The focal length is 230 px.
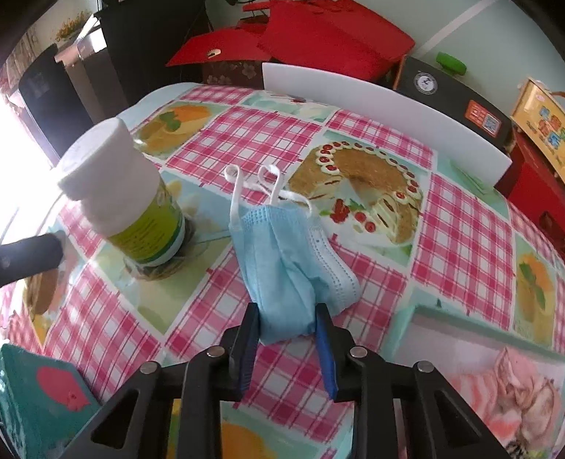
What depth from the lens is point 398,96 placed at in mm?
232

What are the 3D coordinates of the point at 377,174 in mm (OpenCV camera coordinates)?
(86, -51, 188)

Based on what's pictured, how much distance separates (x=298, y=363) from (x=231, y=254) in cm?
8.5

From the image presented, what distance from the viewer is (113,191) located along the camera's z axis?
91mm

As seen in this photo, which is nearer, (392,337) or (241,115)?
(392,337)

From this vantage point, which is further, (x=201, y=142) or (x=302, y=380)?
(x=201, y=142)

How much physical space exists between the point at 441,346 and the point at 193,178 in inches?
9.51

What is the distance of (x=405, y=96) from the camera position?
0.742ft

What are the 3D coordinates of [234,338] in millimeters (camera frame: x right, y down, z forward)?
(-21, 46, 87)

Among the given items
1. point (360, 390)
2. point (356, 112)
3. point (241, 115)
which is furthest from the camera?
point (356, 112)

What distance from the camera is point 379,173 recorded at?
189 mm

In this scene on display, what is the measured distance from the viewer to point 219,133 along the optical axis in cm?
22.8

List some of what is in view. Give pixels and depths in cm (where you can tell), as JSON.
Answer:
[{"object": "folded light-blue pleated face mask", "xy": [283, 263], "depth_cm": 12.6}, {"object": "small clear glass dish", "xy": [156, 272]}, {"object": "white board", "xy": [382, 109], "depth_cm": 25.6}]

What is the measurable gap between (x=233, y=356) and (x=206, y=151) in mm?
200

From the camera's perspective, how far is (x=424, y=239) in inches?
6.02

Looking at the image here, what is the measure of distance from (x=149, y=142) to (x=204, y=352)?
0.866 feet

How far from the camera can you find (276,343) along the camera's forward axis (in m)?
0.12

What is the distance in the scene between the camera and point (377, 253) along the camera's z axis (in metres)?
0.15
